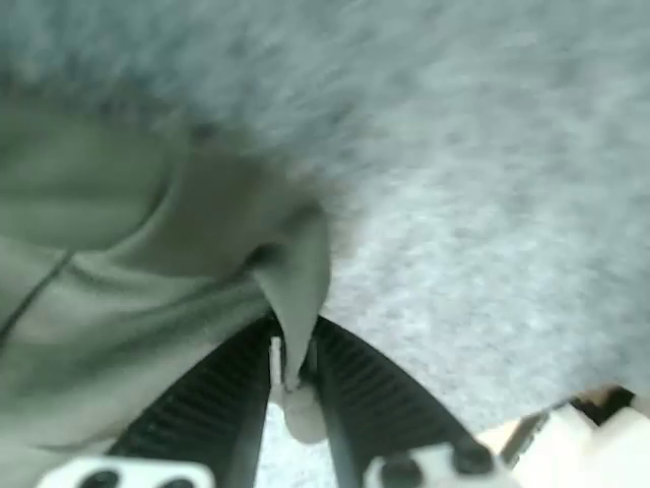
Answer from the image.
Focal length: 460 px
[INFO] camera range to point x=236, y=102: 9.9 centimetres
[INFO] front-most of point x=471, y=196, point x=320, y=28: point x=320, y=28
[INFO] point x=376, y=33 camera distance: 9.8 centimetres
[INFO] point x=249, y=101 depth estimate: 10.0 centimetres
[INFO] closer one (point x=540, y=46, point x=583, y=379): point x=540, y=46
